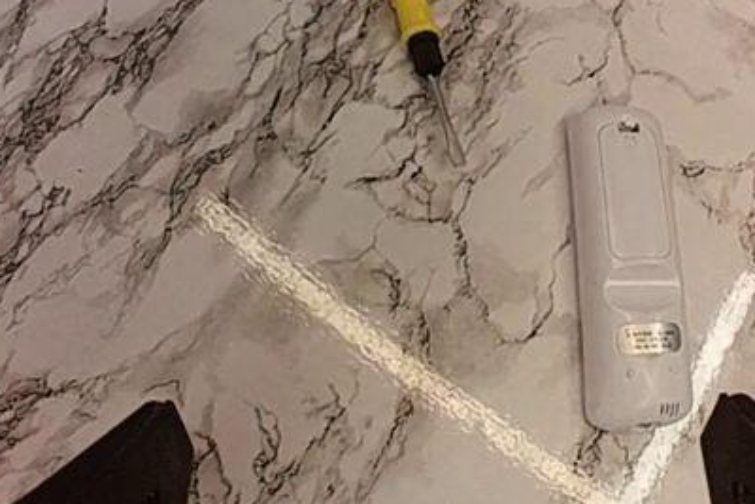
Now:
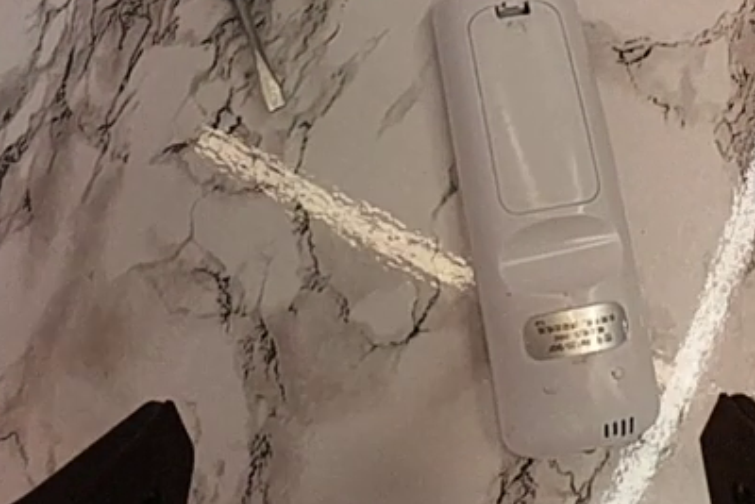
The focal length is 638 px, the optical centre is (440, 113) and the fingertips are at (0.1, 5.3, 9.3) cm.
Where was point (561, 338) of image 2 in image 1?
[640, 340]
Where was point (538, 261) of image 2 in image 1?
[629, 290]
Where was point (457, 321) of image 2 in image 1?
[563, 331]
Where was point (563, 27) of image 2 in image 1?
[657, 145]
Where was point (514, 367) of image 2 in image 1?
[607, 357]
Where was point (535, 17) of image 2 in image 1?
[641, 135]
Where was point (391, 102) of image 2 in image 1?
[532, 176]
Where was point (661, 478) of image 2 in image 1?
[684, 461]
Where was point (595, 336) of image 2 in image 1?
[661, 343]
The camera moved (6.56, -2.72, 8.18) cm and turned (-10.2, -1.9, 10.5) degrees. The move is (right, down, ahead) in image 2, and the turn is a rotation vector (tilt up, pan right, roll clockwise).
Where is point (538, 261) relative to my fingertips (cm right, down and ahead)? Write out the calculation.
Same point in image 1: (629, 290)
Lens distortion: too large to triangulate
Depth by eye ≈ 16.4 cm
Right of the camera = (x - centre x) * depth / focal length = (538 - 440) * 16.4 / 638 = 2.5 cm
Down from the camera = (y - centre y) * depth / focal length = (261 - 113) * 16.4 / 638 = 3.8 cm
From the fingertips = (right, down, depth) - fingertips = (2.5, 3.8, 16.4) - (0.1, 5.3, 9.3) = (2.4, -1.5, 7.1) cm
Would closing now pinch that exact spot? no
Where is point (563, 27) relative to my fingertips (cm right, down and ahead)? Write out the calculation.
Same point in image 1: (657, 145)
Lens distortion: too large to triangulate
Depth by eye ≈ 18.5 cm
Right of the camera = (x - centre x) * depth / focal length = (563 - 440) * 18.5 / 638 = 3.6 cm
Down from the camera = (y - centre y) * depth / focal length = (27 - 113) * 18.5 / 638 = -2.5 cm
From the fingertips = (right, down, depth) - fingertips = (3.6, -2.5, 18.5) - (0.1, 5.3, 9.3) = (3.5, -7.8, 9.2) cm
Would closing now pinch that exact spot? no
